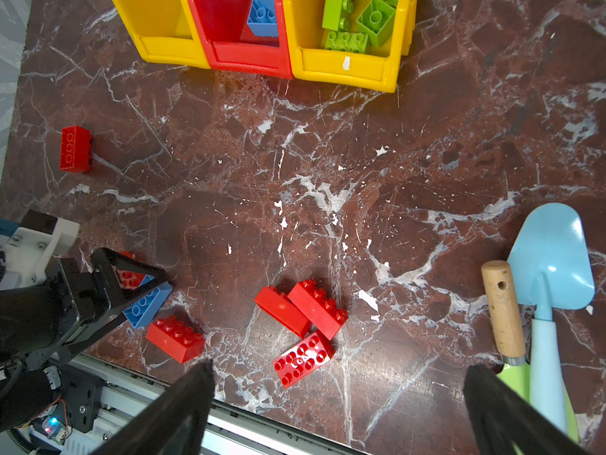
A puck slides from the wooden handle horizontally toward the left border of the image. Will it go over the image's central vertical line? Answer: yes
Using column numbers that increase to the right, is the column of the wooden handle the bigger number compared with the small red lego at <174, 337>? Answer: yes
